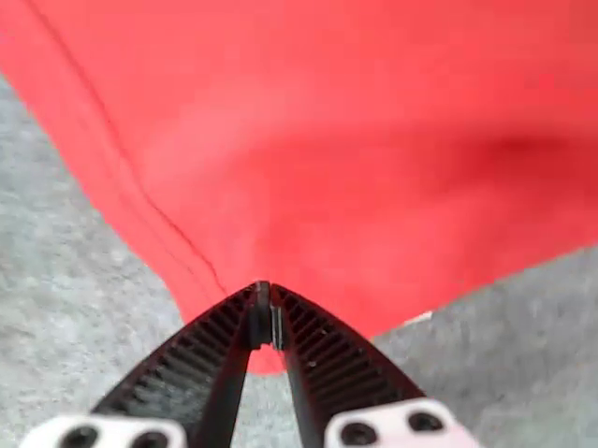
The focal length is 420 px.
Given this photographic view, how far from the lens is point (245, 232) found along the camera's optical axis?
0.417 ft

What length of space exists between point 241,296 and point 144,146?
51 mm

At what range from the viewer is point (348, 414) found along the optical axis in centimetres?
7.5

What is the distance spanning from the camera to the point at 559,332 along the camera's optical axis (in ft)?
0.529

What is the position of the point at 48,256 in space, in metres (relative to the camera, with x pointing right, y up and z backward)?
(-0.082, -0.011, -0.139)

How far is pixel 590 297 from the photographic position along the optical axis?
0.155 meters

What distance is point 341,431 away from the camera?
2.80 inches

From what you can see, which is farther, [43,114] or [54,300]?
[54,300]

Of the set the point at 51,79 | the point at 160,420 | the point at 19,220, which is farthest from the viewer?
the point at 19,220

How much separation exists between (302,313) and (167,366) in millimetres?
34

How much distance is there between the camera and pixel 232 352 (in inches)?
3.72

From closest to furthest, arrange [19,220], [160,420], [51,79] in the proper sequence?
[160,420], [51,79], [19,220]

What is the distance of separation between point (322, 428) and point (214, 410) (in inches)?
0.83

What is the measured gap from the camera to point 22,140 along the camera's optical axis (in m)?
0.120

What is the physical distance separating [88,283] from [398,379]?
10.7cm

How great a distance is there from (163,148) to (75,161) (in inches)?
1.01

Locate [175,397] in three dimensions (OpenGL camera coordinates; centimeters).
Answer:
(-2.3, -3.2, -8.0)

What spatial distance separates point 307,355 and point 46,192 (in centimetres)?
9.4

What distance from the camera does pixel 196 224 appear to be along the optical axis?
0.126m

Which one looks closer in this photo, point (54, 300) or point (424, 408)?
point (424, 408)

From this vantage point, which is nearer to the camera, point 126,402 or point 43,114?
point 126,402

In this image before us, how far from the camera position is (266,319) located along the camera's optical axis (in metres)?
0.113

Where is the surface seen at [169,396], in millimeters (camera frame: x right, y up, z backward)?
(-24, -32, -80)
